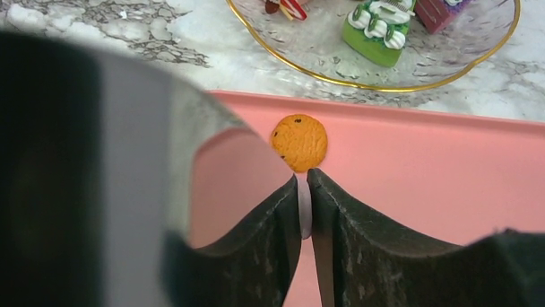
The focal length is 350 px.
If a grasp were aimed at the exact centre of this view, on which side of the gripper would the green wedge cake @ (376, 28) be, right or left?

Right.

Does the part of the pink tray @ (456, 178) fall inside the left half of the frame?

No.

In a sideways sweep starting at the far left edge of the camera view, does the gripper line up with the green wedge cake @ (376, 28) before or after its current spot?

After.

